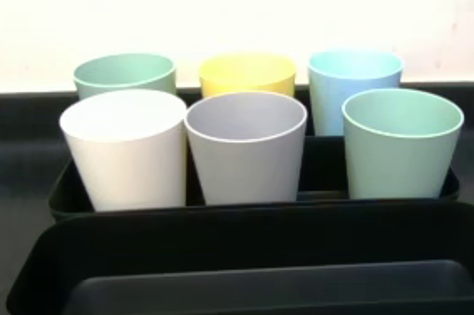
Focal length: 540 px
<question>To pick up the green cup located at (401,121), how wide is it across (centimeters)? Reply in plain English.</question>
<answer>The green cup located at (401,121) is roughly 6.7 cm across.</answer>
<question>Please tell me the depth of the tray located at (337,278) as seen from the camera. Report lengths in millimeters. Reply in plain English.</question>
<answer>The tray located at (337,278) lies at roughly 342 mm from the camera.</answer>
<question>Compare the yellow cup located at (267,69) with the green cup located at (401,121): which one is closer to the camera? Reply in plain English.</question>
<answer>Of the yellow cup located at (267,69) and the green cup located at (401,121), the lower depth value goes to the green cup.</answer>
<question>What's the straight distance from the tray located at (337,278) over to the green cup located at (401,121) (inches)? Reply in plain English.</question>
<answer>Straight-line distance, the tray located at (337,278) to the green cup located at (401,121): 4.6 in.</answer>
